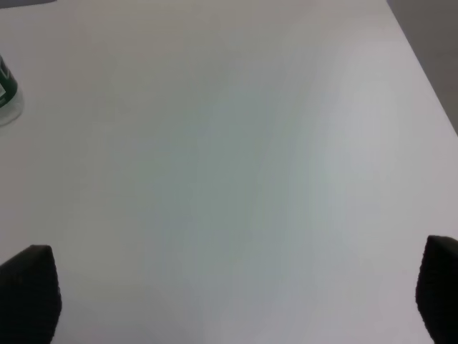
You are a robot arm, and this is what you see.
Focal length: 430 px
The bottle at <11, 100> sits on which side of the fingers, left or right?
Left.

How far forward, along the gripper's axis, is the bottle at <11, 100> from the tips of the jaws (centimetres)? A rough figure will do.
37 centimetres.

